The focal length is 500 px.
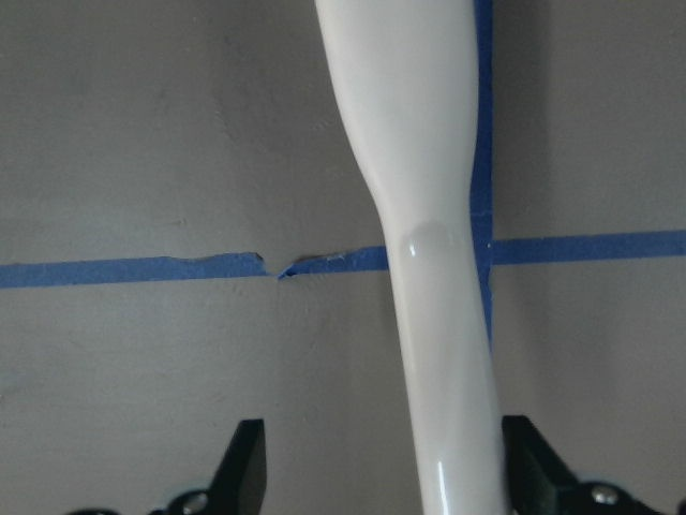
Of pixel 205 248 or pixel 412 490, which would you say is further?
pixel 412 490

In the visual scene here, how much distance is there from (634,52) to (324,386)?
0.169 metres

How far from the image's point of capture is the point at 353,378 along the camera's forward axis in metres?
0.208

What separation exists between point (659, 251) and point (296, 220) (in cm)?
13.6

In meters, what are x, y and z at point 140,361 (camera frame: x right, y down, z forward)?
(-0.087, 0.044, 0.213)

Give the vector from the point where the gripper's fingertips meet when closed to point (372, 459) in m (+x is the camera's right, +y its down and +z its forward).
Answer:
(0.000, 0.031, 0.059)

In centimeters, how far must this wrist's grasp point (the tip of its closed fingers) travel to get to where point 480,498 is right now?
3.6

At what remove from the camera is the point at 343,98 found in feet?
0.425

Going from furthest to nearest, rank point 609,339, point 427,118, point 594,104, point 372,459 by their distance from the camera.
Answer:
point 372,459 → point 609,339 → point 594,104 → point 427,118

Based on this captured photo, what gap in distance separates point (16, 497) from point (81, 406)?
2.66 inches

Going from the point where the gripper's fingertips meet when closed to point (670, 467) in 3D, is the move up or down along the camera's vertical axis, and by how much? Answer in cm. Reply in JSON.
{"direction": "down", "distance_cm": 3.1}

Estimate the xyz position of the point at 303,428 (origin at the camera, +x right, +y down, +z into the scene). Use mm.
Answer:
(-18, 74, 217)

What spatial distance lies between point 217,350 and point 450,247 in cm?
12.1

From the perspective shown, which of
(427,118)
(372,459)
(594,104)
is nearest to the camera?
(427,118)

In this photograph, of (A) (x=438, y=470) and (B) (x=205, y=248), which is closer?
(A) (x=438, y=470)

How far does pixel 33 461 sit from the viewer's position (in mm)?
233

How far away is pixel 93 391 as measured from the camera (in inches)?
8.63

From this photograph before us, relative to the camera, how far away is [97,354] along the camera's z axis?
0.701 feet

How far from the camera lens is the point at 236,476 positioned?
0.119m

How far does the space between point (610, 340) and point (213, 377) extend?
163 millimetres

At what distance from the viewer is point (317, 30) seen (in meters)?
0.171

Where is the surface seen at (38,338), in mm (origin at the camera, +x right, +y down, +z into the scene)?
(-132, 34, 213)

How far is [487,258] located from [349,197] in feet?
0.187

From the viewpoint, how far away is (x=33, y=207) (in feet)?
0.645

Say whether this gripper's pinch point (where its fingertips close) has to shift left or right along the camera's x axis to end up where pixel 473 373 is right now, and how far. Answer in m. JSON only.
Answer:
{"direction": "right", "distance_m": 0.022}

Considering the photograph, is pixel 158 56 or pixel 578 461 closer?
pixel 158 56

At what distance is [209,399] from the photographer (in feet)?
0.709
